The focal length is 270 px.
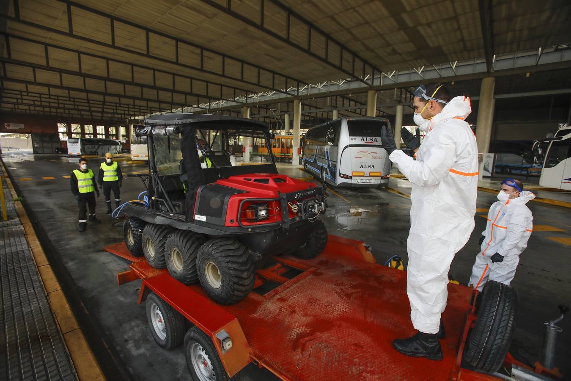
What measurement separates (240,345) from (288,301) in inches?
31.8

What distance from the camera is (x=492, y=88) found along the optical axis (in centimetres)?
1652

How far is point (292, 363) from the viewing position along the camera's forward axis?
2.06 meters

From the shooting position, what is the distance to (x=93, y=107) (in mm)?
34500

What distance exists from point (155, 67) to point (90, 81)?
9120 mm

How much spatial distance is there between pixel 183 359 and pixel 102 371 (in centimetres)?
72

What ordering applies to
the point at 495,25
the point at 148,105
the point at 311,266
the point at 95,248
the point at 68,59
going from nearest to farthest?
the point at 311,266, the point at 95,248, the point at 495,25, the point at 68,59, the point at 148,105

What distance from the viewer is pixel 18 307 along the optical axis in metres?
3.34

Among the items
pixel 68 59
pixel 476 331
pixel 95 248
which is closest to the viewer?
pixel 476 331

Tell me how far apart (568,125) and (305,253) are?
2544 centimetres

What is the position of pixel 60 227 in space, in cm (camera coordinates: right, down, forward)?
(-578, 94, 692)

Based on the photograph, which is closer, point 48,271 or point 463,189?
point 463,189

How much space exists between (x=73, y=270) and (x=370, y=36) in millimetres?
14136

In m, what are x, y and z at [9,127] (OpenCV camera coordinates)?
(-39.09, -8.94, 38.16)

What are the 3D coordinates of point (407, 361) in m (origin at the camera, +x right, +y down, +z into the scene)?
(0.95, 1.33, 2.10)

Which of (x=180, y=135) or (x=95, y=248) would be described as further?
(x=95, y=248)

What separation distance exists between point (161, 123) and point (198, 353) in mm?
2718

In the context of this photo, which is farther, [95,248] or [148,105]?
[148,105]

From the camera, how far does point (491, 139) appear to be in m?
30.3

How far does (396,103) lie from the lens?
83.6 feet

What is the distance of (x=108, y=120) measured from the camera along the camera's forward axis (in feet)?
155

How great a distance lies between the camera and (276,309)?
9.05 feet

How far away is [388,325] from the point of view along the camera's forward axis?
254 cm
